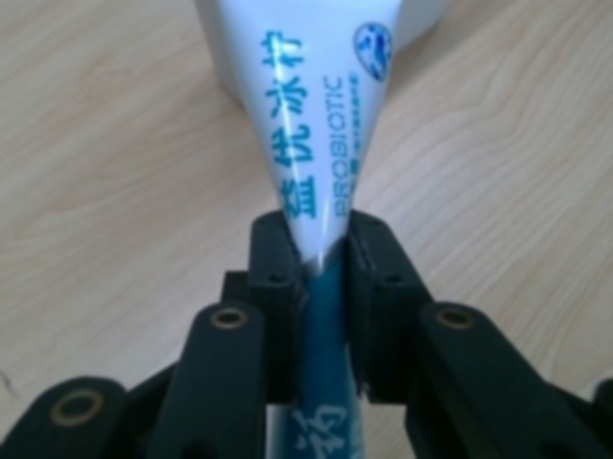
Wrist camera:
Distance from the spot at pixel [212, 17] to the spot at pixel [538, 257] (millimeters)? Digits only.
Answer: 197
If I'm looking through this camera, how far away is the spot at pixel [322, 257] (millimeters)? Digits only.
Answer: 93
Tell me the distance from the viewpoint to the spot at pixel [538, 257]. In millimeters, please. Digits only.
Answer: 229
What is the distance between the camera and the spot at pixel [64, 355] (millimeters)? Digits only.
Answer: 204
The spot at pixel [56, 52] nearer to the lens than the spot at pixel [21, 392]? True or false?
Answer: False.
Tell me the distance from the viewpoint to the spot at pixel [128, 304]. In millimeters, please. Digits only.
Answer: 214
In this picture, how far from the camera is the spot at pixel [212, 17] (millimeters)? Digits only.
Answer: 206
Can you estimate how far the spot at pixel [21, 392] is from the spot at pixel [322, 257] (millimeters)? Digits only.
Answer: 186
